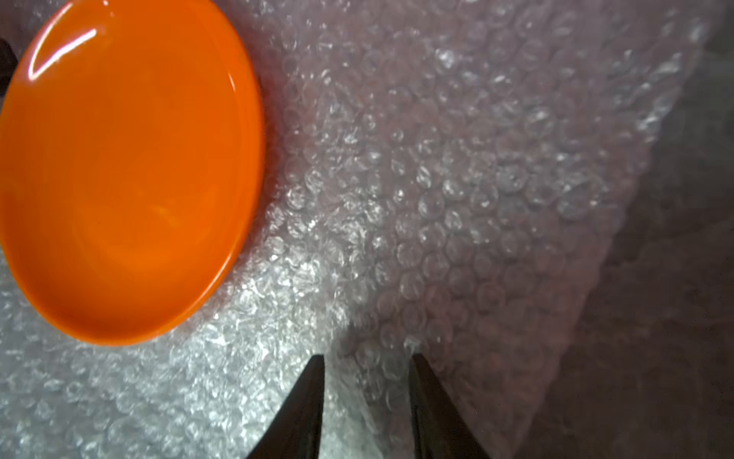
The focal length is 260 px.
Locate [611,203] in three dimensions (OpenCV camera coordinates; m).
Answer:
(0.083, -0.007, 0.085)

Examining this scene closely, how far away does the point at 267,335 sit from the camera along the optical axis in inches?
4.42

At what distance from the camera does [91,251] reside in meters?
0.13

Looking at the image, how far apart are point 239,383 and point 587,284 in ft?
0.47

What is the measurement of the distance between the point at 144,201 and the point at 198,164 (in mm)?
34

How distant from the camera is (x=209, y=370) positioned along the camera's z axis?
11.8 cm

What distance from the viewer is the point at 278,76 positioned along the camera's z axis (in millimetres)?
116

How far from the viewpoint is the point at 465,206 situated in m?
0.10

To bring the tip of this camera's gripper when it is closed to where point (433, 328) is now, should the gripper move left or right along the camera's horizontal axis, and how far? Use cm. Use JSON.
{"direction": "right", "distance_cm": 2.6}

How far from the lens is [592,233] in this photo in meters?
0.09

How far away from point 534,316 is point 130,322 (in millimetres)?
165

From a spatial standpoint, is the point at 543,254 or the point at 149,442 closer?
the point at 543,254

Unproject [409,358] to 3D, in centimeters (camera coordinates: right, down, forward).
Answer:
(1.8, 4.8, 9.8)

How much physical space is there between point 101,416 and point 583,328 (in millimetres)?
221

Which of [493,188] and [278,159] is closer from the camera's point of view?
[493,188]

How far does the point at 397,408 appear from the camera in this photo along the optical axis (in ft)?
0.32

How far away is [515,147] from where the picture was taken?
0.304 feet

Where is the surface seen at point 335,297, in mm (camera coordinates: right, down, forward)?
(-11, 28, 106)

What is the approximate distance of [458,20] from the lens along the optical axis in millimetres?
99

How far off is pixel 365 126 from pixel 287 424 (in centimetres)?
9.6

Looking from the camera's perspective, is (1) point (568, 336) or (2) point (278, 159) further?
(2) point (278, 159)

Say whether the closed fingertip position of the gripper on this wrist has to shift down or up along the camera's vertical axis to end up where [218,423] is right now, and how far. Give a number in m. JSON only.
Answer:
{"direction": "down", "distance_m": 0.033}

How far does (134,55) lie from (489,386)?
0.21 metres

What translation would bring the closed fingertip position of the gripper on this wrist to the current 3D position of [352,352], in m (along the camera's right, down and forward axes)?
(-0.004, -0.003, 0.008)

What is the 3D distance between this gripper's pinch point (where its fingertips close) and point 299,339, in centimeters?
3.1
